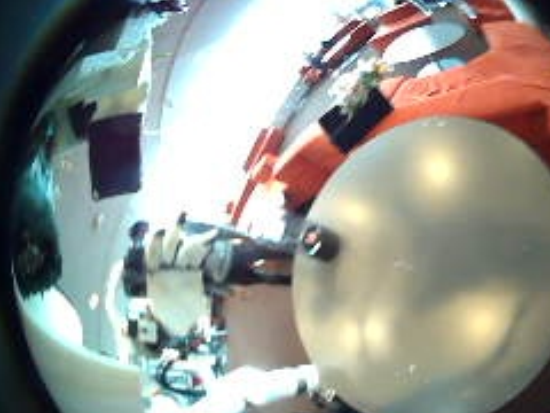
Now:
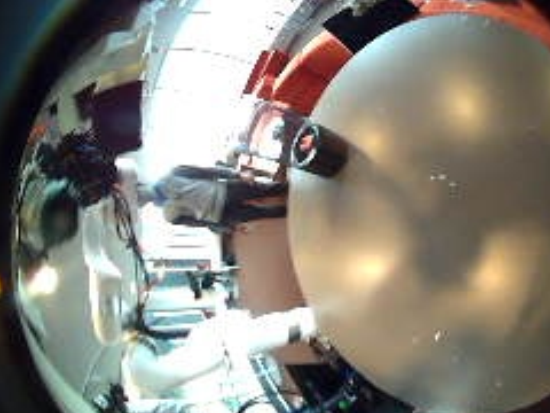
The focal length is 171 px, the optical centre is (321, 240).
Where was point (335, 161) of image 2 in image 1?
[334, 250]
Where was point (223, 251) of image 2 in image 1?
[212, 315]
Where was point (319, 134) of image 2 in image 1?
[321, 231]
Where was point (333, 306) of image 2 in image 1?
[334, 361]
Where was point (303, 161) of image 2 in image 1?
[308, 252]
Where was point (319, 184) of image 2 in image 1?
[320, 266]
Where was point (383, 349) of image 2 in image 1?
[376, 388]
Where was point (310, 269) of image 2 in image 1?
[314, 333]
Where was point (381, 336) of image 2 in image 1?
[373, 377]
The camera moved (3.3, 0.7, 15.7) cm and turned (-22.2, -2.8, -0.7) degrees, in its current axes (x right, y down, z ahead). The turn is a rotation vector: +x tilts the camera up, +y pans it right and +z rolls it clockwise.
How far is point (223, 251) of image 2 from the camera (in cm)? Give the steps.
Match in image 1: (212, 315)
Lens distortion: too large to triangulate
Depth by eye: about 506.6 cm
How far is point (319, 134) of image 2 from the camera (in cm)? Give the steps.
Match in image 1: (321, 231)
Lens distortion: too large to triangulate
Depth by eye: about 33.4 cm
